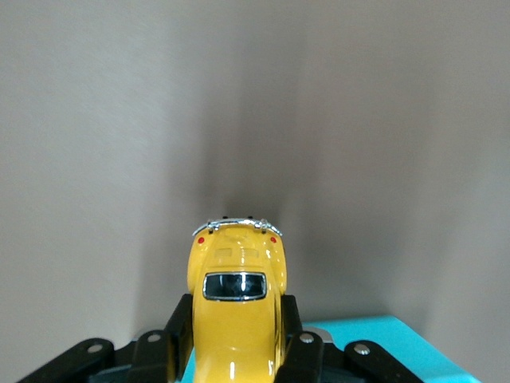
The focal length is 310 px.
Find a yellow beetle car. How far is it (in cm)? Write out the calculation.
Pixel: (236, 266)
Opposite edges: (193, 300), (280, 300)
Size in the image = 280 − 193 = 87 px
Real size ≈ 3.8 cm
Distance from the camera = focal length × real size / size in the image = 310 × 3.8 / 87 = 13.5 cm
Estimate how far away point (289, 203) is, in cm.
29.0
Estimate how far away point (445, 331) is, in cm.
38.2
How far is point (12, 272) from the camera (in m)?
0.253
